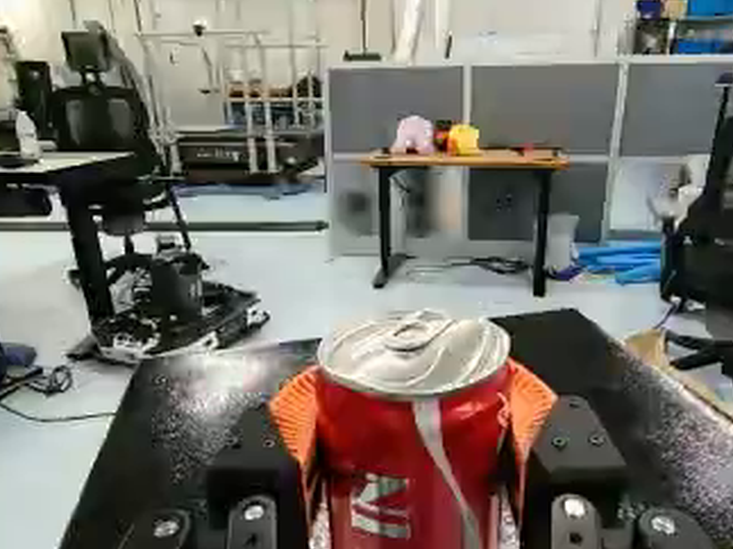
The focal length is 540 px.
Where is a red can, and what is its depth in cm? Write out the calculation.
Location: (391, 516)
Edge pixels: (327, 488), (498, 488)
Size in the image = 498 - 327 = 171 px
True size ≈ 5.0 cm
Distance = focal length × true size / size in the image = 540 × 5.0 / 171 = 15.8 cm
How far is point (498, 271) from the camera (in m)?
3.289
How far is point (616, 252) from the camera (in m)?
3.230
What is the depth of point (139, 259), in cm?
293.8
